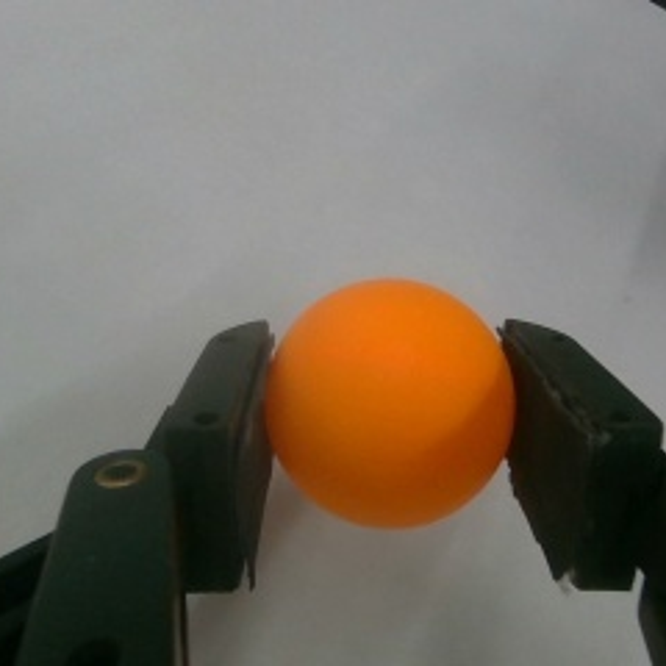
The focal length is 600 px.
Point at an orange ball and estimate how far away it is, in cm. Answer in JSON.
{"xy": [389, 395], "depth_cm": 7.4}
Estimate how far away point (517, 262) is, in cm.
19.3
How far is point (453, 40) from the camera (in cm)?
25.5
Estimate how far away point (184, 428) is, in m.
0.066
